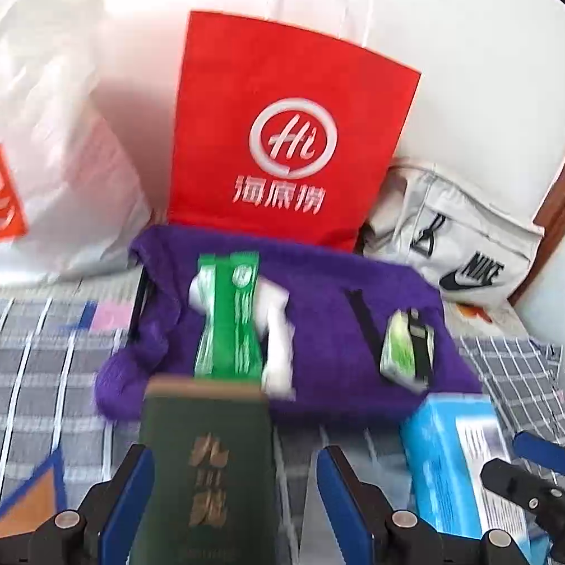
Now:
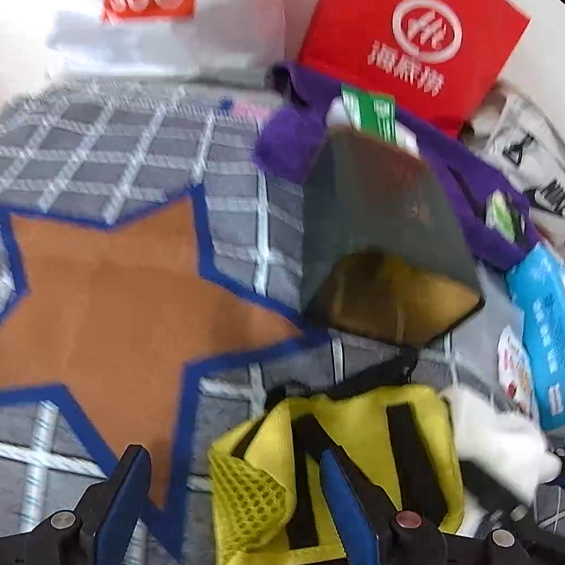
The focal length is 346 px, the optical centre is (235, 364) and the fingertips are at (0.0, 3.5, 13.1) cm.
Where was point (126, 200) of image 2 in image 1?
[3, 480]
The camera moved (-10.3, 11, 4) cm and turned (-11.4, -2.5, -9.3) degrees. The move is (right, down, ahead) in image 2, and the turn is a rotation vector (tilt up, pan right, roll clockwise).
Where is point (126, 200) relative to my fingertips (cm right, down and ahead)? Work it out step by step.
In image 1: (3, 480)
Lens distortion: too large to triangulate
Estimated depth ≈ 17.5 cm
Right of the camera ≈ -6.2 cm
Down from the camera ≈ -9.4 cm
Offset = (right, down, depth) − fingertips = (-6.2, -9.4, 17.5) − (0.0, 3.5, 13.1) = (-6.2, -12.9, 4.4) cm
Would closing now pinch that exact spot? no
